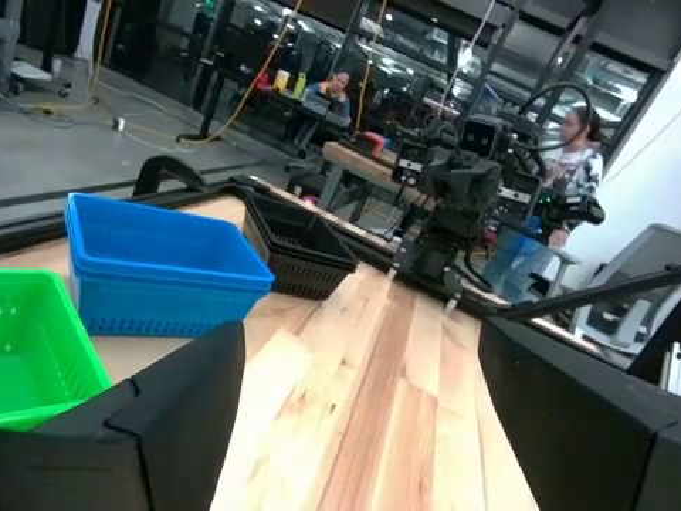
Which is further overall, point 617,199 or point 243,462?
point 617,199

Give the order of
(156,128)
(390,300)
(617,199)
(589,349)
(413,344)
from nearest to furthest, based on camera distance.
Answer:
1. (413,344)
2. (390,300)
3. (589,349)
4. (617,199)
5. (156,128)

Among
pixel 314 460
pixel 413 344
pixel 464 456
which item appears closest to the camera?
pixel 314 460

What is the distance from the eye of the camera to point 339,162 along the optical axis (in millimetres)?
2102

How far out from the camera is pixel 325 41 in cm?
452.0

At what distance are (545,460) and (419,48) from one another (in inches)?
200.99

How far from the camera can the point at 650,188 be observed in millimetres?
3837

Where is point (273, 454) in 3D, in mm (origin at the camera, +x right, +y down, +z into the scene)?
(-46, 137, 311)

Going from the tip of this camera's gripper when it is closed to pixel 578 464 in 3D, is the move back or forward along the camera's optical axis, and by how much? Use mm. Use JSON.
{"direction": "back", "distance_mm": 36}

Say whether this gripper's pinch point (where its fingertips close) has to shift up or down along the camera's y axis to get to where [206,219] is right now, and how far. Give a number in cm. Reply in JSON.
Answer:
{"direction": "up", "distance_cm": 5.6}

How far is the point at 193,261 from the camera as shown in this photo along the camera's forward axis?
453 mm

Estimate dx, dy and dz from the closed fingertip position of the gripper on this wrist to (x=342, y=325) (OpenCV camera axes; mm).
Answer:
(-3, 61, 424)

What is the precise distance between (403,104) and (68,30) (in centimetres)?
328.5

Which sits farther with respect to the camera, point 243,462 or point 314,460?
point 314,460

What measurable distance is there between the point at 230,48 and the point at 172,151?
4.006ft

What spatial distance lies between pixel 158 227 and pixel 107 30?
529.2cm

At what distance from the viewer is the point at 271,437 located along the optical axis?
0.326 metres

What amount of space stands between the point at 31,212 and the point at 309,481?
2.421m

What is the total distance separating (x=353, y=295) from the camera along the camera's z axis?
62.7 cm

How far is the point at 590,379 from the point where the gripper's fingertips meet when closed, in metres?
0.050

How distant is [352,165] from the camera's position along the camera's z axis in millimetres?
2089

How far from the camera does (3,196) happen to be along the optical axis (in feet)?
7.148

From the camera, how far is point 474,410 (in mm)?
487

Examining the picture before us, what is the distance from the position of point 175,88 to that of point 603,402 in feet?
18.231

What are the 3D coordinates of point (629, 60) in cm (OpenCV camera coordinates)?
(281.8, -190.9, 460.3)

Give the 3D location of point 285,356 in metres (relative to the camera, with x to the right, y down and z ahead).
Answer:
(-0.051, 0.095, 0.426)
